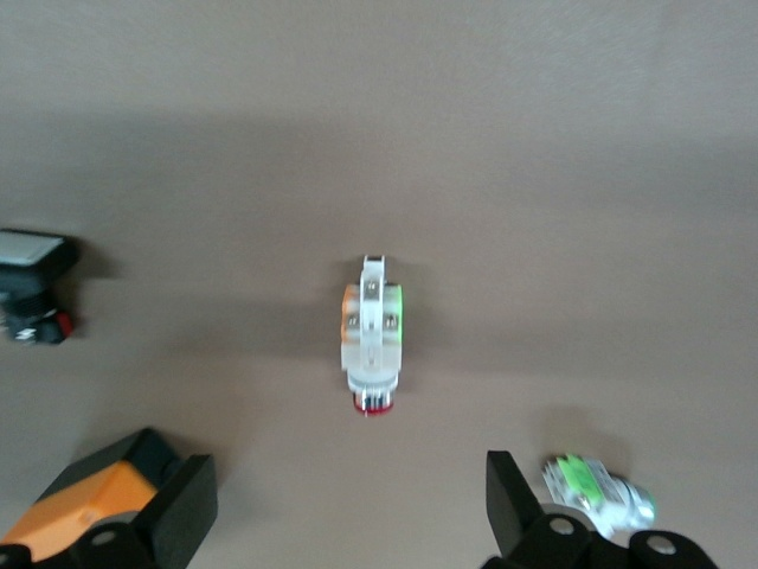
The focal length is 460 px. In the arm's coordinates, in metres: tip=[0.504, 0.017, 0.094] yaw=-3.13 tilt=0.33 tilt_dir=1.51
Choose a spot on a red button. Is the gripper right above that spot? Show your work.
Red button: at (373, 338)
Where the gripper would land: (364, 358)
Offset right in the picture ≈ 0.005 m
Offset up in the picture ≈ 0.011 m
Picture right, in the arm's axes = (cos(yaw), sin(yaw)) = (cos(-3.13), sin(-3.13)) = (-1.000, -0.012)
Picture up, in the arm's axes = (-sin(yaw), cos(yaw)) = (0.012, -1.000)
Move = offset right · picture right + offset up · picture up = 0.005 · (-1.000, -0.012) + 0.011 · (0.012, -1.000) = (-0.005, -0.011) m
New position = tip + move = (0.504, 0.017) + (-0.005, -0.011) = (0.499, 0.006) m
Length of the move = √((-0.005)² + (-0.011)²) = 0.012 m
Lined up (within 0.02 m)? 0.012 < 0.02, so yes
